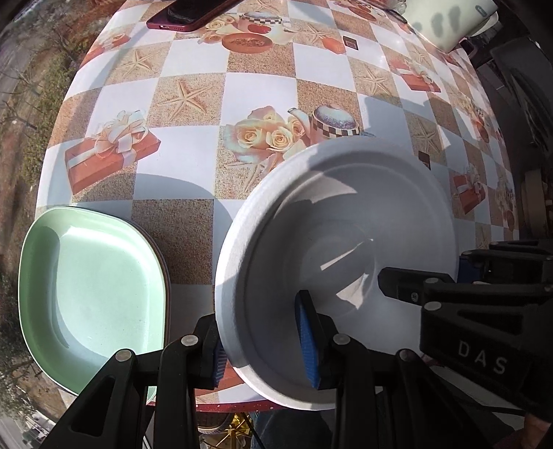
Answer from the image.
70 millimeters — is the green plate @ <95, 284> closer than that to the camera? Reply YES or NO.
NO.
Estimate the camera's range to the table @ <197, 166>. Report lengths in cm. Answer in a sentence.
From the viewpoint of this photo, the table @ <197, 166> is 12.4 centimeters away.
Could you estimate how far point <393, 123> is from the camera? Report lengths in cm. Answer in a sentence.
In this image, the depth of point <393, 123> is roughly 14.7 centimeters.
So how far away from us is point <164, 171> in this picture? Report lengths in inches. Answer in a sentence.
Relative to the camera, point <164, 171> sits at a depth of 4.8 inches.
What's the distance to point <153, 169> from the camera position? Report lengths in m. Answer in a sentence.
In this image, the depth of point <153, 169> is roughly 0.120 meters.
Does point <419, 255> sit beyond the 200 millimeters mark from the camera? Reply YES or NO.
NO.
